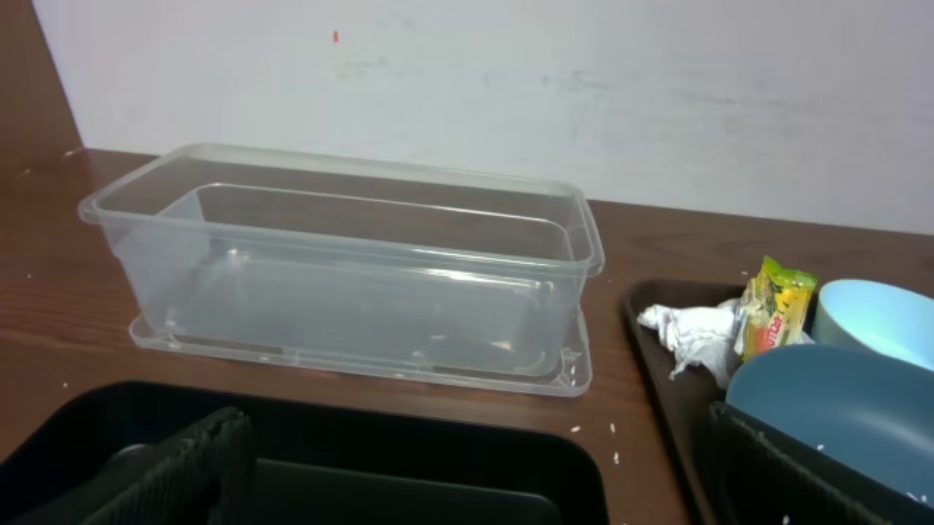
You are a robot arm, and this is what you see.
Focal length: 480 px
The black tray @ (355, 467) sits 19.4 centimetres from the gripper's fingertips.
